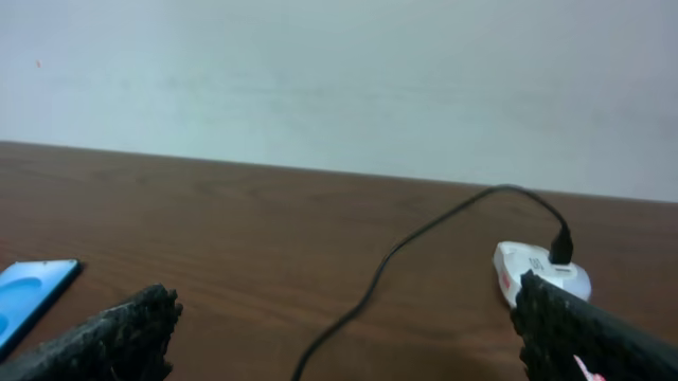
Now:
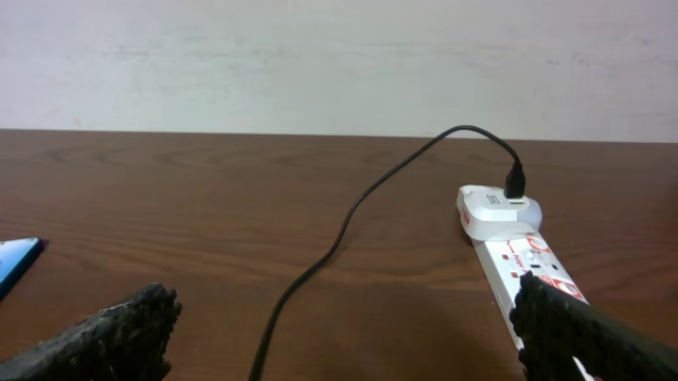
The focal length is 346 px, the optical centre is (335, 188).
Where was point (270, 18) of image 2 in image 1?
[314, 58]
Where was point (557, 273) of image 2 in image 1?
hidden
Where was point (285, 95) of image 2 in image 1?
[322, 132]
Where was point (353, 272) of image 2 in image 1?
[383, 328]
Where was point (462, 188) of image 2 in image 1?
[501, 245]
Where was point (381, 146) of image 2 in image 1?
[415, 189]
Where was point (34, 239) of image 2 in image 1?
[73, 261]
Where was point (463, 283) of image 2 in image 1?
[501, 353]
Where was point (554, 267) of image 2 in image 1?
hidden
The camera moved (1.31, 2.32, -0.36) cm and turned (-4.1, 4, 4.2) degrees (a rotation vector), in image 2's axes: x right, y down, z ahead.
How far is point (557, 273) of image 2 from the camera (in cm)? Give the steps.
In image 1: hidden, so can't triangulate
Estimated depth ≈ 29.1 cm
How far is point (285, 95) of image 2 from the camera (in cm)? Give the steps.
In image 1: (322, 132)
Lens distortion: small
Corrected for the turn = (322, 132) rotated by (4.1, -4, -4.2) degrees = (292, 108)
Disparity in y = 108 - 95 = 13 px
Pixels from centre = 108 - 188 = -80 px
Depth = (focal length × move down - pixels from centre × move ahead) / disparity = (346 × 2.32 - (-80) × (-0.36)) / 13 = (802.72 - 28.8) / 13 = 773.92 / 13 = 59.5 cm
